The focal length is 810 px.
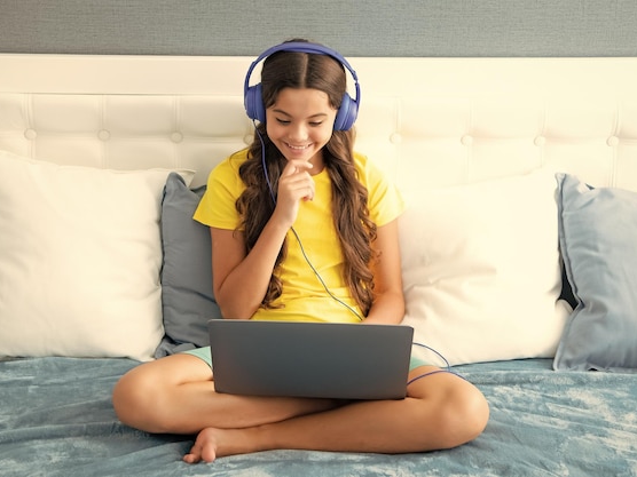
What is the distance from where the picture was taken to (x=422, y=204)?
1913 mm

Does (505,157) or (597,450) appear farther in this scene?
(505,157)

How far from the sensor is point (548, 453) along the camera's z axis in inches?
54.3

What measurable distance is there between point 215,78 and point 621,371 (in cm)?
118

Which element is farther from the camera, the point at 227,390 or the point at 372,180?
the point at 372,180

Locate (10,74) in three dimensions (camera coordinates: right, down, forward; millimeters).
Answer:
(-766, -408, 2009)

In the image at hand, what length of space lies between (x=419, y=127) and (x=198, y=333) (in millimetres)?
744

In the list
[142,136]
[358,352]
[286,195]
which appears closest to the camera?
[358,352]

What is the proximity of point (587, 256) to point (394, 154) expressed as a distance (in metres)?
0.53

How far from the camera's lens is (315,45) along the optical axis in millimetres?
1589

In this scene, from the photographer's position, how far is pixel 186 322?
6.08 feet

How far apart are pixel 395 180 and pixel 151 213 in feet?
2.00

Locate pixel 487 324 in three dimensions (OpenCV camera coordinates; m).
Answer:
(0.37, 0.19, 1.79)

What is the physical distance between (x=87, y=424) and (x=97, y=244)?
484 millimetres

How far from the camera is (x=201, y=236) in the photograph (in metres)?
1.87

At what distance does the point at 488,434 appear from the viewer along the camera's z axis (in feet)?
4.77

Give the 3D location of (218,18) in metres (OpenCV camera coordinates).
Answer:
(-0.26, -0.56, 2.06)

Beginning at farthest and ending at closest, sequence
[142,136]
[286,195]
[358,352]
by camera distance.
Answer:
[142,136] → [286,195] → [358,352]

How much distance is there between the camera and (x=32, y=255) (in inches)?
69.7

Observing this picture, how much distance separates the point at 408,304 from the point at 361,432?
51 cm

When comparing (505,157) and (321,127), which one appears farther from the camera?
(505,157)

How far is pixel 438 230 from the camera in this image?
1.87m

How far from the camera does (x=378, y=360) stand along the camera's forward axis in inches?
52.0
